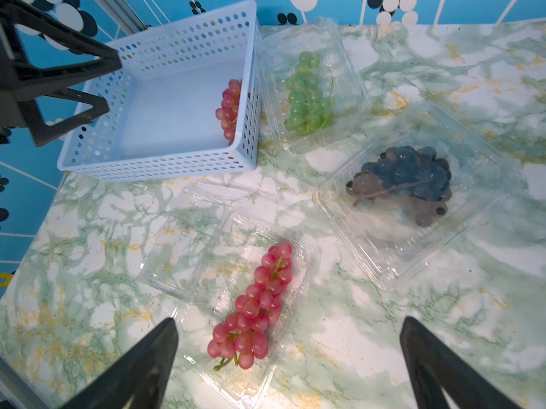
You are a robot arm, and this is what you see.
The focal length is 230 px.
### Need depth of the spot at pixel 536,55 from the camera.
0.288 m.

### Need depth of the spot at pixel 57,133 from the camera.
0.255 m.

### Need depth of the spot at pixel 241,267 from the camera.
0.329 m.

### Need depth of the spot at pixel 194,241 from the camera.
0.365 m.

